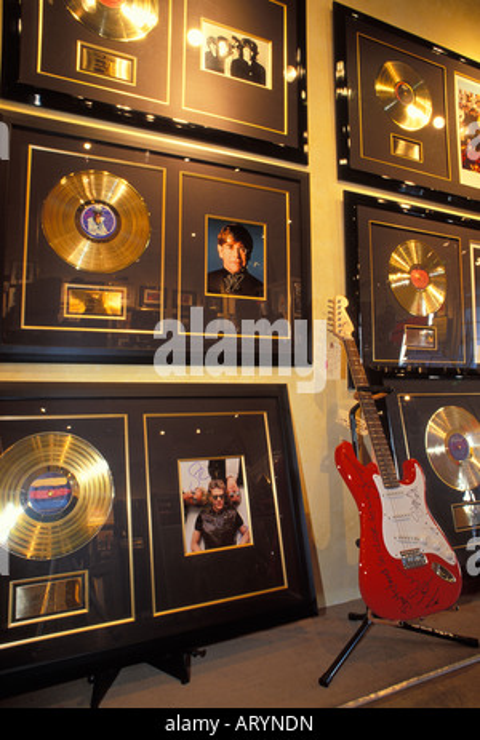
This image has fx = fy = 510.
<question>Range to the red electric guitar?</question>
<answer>1.39 m</answer>
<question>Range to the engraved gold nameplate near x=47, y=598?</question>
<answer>1.18 m</answer>
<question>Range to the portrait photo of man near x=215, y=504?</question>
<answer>1.42 m</answer>
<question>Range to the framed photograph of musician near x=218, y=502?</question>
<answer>1.43 m</answer>
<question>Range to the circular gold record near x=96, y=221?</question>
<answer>1.42 m</answer>
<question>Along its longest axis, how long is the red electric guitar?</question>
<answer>0.89 m</answer>
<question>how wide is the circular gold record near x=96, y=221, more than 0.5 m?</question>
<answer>No</answer>
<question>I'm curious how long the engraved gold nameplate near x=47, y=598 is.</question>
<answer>0.18 m</answer>
